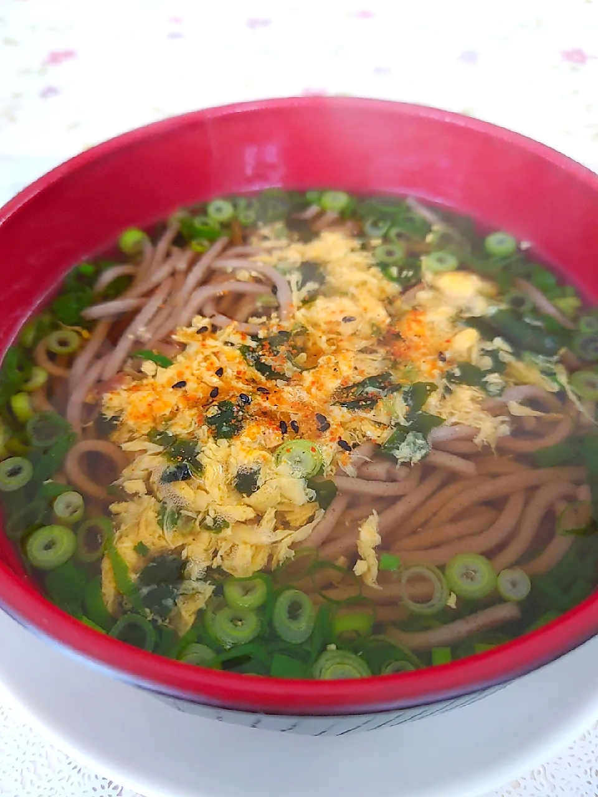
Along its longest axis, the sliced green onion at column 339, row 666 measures 1.1 centimeters.
